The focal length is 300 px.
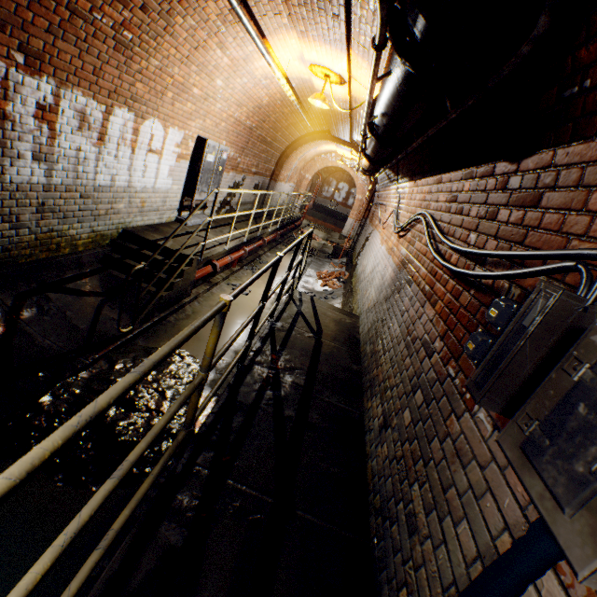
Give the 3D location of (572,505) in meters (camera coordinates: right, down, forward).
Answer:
(0.61, 0.46, 0.66)

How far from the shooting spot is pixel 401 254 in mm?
4238

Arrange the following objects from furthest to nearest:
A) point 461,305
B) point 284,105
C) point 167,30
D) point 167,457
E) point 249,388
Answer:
1. point 284,105
2. point 167,30
3. point 249,388
4. point 461,305
5. point 167,457

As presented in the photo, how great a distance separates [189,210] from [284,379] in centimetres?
526

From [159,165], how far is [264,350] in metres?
4.35

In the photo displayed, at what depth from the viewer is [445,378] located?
6.13 feet

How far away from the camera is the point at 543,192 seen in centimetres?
146

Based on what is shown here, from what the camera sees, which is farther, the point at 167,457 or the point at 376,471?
the point at 376,471

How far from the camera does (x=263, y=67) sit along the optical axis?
5.81 m

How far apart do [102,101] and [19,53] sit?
1076mm

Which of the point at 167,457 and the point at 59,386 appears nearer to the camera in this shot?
the point at 167,457

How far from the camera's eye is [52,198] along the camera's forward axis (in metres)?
3.89

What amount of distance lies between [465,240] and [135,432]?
348 centimetres

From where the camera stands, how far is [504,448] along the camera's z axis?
91cm

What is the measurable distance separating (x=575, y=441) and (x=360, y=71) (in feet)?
19.7

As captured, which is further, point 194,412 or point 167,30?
point 167,30

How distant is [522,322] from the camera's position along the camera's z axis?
114 cm

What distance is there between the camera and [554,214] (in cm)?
135

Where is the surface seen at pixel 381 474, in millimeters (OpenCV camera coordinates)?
(617, 1299, 2205)

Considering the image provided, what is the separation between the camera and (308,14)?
3789 mm

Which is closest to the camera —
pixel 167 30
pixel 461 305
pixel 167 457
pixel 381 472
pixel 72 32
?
pixel 167 457

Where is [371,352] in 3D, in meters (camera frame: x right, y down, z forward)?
(0.93, 0.68, 3.80)

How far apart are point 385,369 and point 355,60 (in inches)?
190
